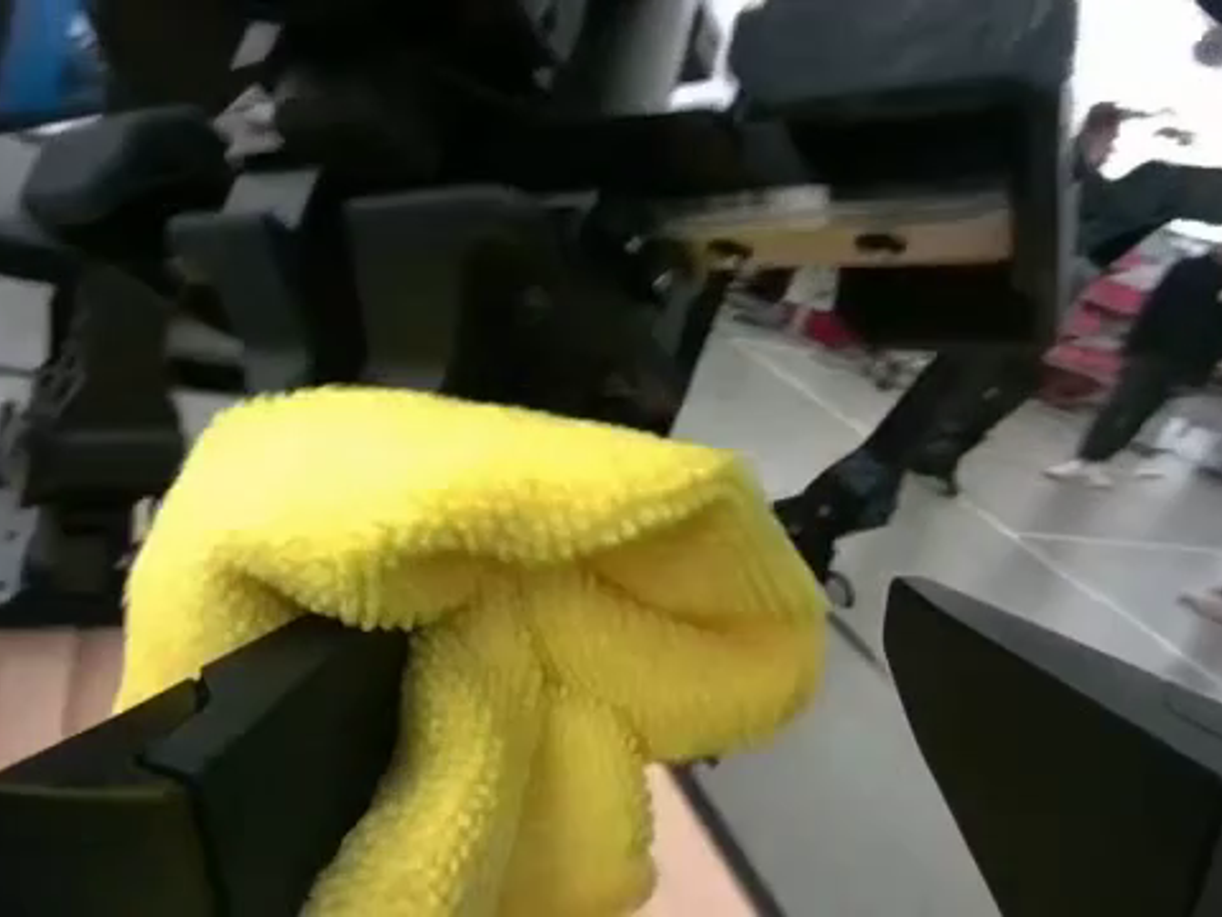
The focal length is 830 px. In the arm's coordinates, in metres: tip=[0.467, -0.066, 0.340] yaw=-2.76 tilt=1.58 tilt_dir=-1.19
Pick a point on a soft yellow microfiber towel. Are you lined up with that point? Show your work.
Soft yellow microfiber towel: at (561, 543)
Going straight down, the gripper lands at: (653, 610)
Gap right in the image ≈ -0.017 m
Gap up in the image ≈ -0.022 m, after correcting for the viewing angle (in raw pixels, the point is above the landing spot)
Image right, in the arm's axes = (cos(yaw), sin(yaw)) = (cos(-2.76), sin(-2.76)) = (-0.928, -0.372)
Image up, in the arm's axes = (-sin(yaw), cos(yaw)) = (0.372, -0.928)
Move = gap right * image right + gap up * image up = -0.017 * (-0.928, -0.372) + (-0.022) * (0.372, -0.928) = (0.008, 0.027) m
Goal = tip + move = (0.467, -0.066) + (0.008, 0.027) = (0.475, -0.039) m
Length of the move = sqrt(0.008^2 + 0.027^2) = 0.028 m
Lined up (within 0.02 m)? 0.028 >= 0.02, so no
